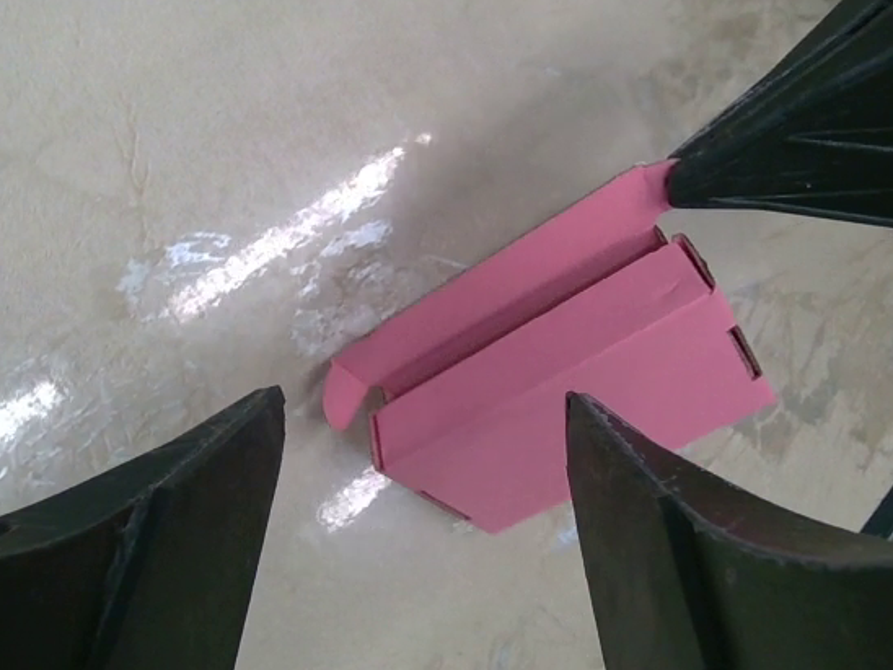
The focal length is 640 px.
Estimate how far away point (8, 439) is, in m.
0.225
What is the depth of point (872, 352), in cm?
39.2
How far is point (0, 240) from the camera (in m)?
0.228
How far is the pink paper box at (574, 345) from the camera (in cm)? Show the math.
Actual span ≈ 12.4 cm
Edges: (372, 440), (712, 282)
Apparent span = √((712 - 372)² + (440 - 282)²) = 375 px
Distance from the camera = focal length × actual span / apparent span = 640 × 12.4 / 375 = 21.2 cm
